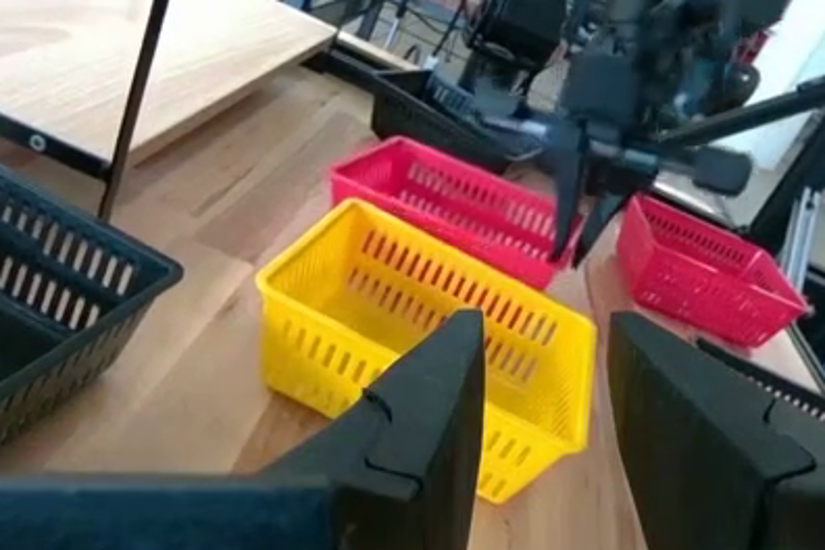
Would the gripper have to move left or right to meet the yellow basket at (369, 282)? left
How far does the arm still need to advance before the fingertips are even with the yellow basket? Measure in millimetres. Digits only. 252
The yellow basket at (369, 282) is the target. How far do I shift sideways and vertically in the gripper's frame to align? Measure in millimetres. 83 left / 104 down
